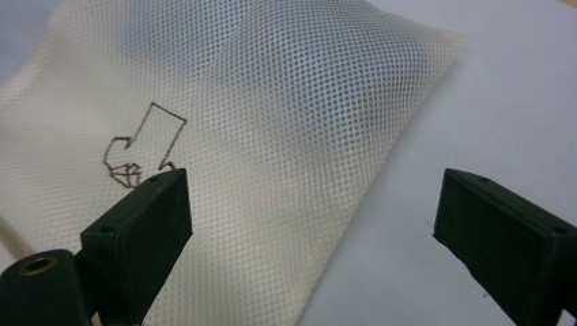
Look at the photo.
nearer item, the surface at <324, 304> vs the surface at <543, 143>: the surface at <324, 304>
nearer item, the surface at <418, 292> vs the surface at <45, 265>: the surface at <45, 265>
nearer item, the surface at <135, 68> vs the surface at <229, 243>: the surface at <229, 243>
